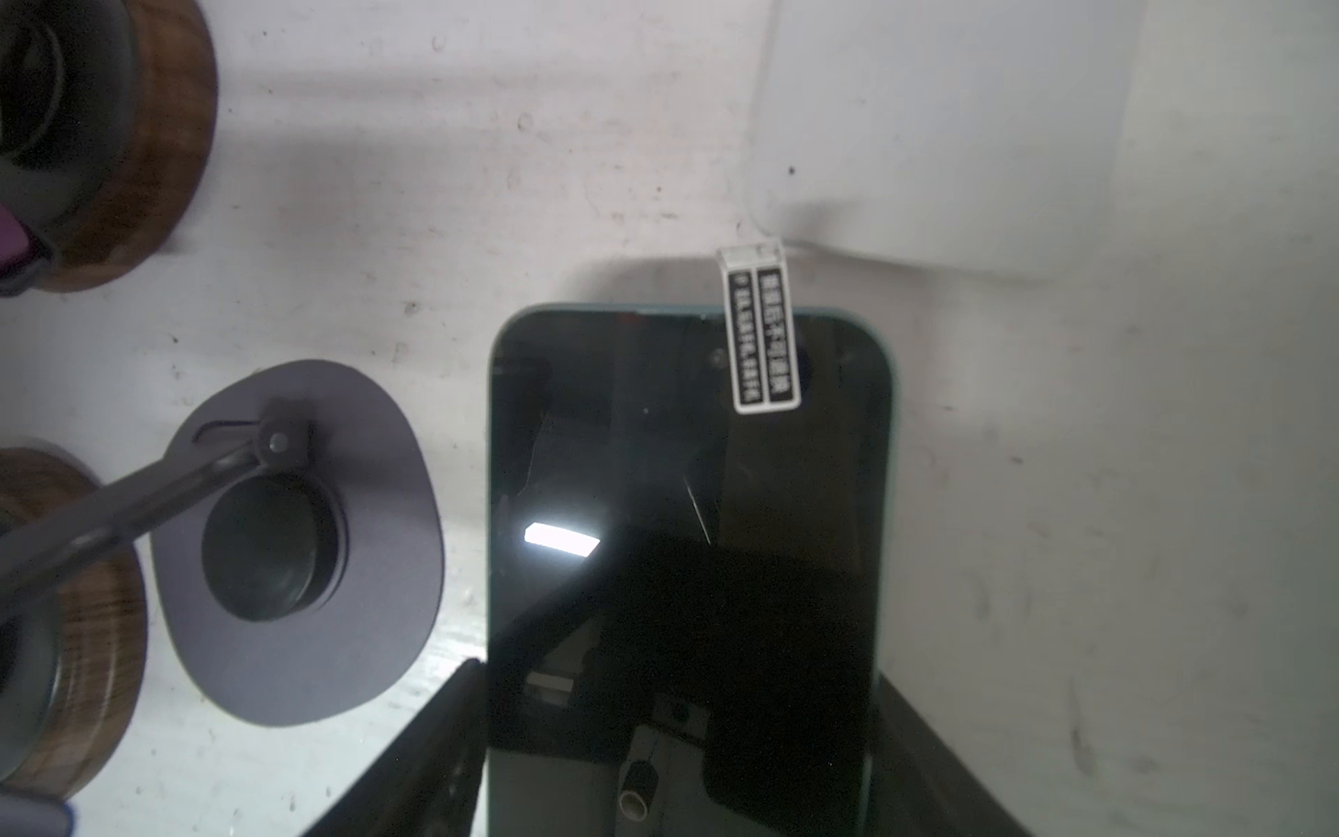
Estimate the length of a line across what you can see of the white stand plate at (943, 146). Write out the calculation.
Actual span ≈ 7.0 cm
Edge pixels: (753, 99), (1119, 144)
Span in pixels = √((1119 − 753)² + (144 − 99)²) = 369 px
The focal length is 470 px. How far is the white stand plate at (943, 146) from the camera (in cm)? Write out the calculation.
Depth = focal length × actual span / span in pixels = 470 × 7.0 / 369 = 8.9 cm
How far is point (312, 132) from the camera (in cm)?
12.2
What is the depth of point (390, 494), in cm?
11.5
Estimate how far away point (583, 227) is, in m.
0.11
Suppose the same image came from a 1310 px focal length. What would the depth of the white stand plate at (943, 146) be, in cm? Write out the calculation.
Depth = focal length × actual span / span in pixels = 1310 × 7.0 / 369 = 24.9 cm
